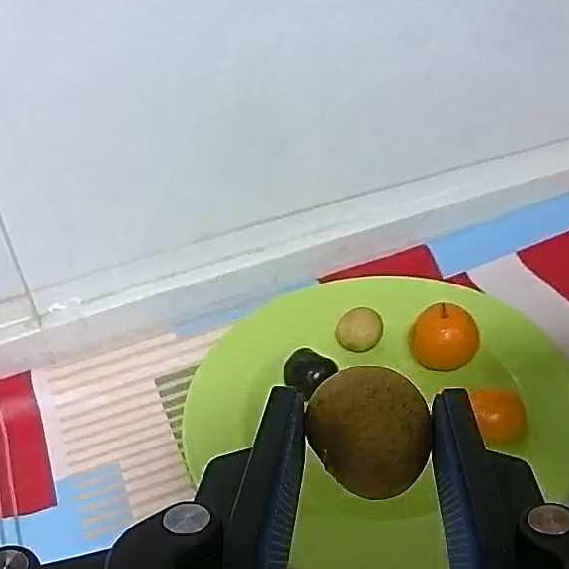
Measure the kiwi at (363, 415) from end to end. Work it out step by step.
Real size ~ 2.7 cm
Edges: (336, 374), (410, 485)
Size in the image = sqrt((410 - 336)**2 + (485 - 374)**2) = 133 px
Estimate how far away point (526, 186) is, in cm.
47.7
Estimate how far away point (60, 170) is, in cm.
31.1
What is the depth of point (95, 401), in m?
0.33
